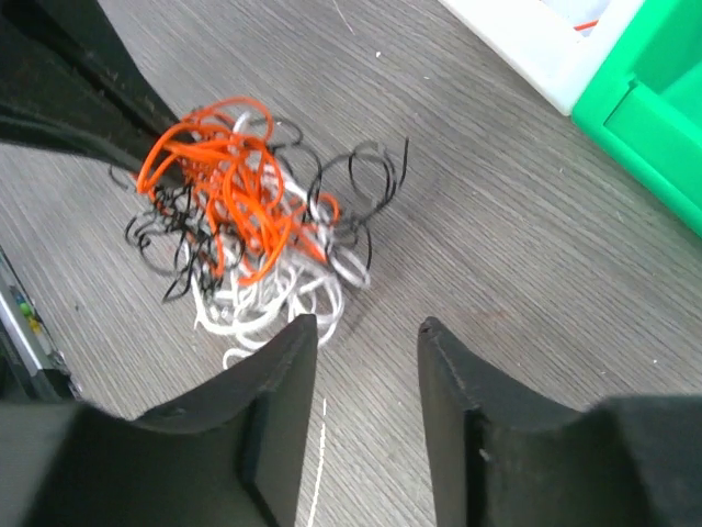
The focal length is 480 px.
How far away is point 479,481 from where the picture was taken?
6.2cm

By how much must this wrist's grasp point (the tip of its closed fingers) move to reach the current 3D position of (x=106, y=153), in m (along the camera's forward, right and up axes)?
(0.003, -0.081, 0.054)

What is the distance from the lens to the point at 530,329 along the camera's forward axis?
21.8 centimetres

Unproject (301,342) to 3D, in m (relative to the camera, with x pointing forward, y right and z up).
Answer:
(0.119, -0.012, -0.020)

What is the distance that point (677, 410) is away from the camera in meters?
0.032

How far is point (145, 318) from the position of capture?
309 mm

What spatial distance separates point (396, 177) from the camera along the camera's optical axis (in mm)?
261

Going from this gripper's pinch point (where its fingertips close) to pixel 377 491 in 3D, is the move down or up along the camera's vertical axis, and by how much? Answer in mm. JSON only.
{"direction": "down", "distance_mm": 91}

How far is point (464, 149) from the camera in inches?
9.79

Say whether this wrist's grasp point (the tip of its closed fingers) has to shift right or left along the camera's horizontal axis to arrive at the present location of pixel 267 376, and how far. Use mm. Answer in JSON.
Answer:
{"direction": "left", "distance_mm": 21}

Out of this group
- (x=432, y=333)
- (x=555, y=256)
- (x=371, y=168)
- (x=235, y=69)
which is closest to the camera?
(x=432, y=333)

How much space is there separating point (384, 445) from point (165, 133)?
171 mm

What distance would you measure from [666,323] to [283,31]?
280 millimetres

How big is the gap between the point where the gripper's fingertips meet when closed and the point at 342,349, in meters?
0.106

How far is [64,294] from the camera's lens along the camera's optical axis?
343 mm

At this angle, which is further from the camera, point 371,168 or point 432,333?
point 371,168

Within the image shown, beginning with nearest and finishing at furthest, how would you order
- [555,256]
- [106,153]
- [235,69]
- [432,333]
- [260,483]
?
[260,483], [432,333], [106,153], [555,256], [235,69]

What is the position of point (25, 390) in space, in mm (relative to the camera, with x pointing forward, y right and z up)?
(324, -218, -85)

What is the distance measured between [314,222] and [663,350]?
16.0 cm

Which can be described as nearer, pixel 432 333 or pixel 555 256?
pixel 432 333

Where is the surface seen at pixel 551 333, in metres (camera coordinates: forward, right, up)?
(0.214, 0.092, -0.032)

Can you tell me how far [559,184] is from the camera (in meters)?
0.226

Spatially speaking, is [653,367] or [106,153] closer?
[106,153]

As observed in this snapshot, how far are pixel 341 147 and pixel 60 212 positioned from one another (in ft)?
0.752

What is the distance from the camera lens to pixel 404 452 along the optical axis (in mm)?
228

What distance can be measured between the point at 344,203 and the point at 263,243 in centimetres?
8.8

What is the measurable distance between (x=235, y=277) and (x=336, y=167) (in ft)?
0.328
